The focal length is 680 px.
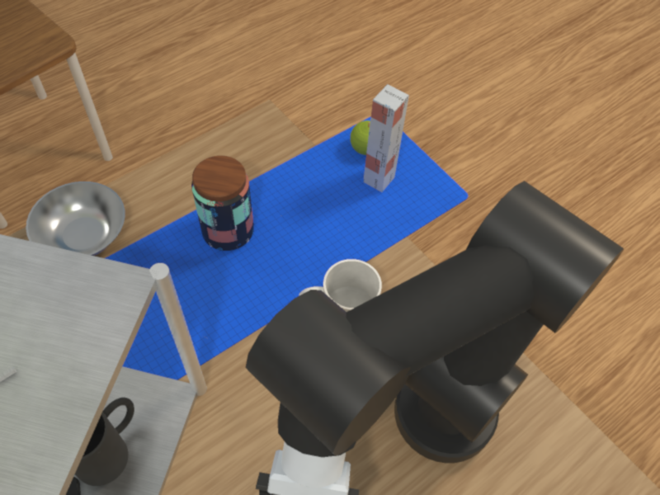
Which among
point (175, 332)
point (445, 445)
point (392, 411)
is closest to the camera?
point (175, 332)

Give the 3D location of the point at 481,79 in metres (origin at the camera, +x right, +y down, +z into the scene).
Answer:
(0.546, -0.606, 2.447)

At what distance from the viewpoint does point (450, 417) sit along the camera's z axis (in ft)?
2.671

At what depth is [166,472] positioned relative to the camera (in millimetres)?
891

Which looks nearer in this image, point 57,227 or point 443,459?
point 443,459

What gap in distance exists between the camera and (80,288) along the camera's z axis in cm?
68.1

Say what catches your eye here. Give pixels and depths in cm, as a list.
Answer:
- jar (223, 202): 98.6 cm
- box (384, 137): 106.0 cm
- bowl (77, 218): 111.7 cm

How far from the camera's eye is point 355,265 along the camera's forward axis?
100.9 centimetres

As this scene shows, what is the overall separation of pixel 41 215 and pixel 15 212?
1.095m

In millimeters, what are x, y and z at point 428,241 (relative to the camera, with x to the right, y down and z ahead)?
(299, -19, 2056)

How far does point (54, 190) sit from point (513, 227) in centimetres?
76.7

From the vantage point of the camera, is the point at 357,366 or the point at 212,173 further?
the point at 212,173

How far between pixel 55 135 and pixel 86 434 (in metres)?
1.853

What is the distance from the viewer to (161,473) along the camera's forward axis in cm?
89.0

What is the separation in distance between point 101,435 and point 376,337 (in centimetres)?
48.3

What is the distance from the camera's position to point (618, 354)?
187.1 centimetres

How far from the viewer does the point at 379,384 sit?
1.941 ft

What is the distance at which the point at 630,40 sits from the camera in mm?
2589
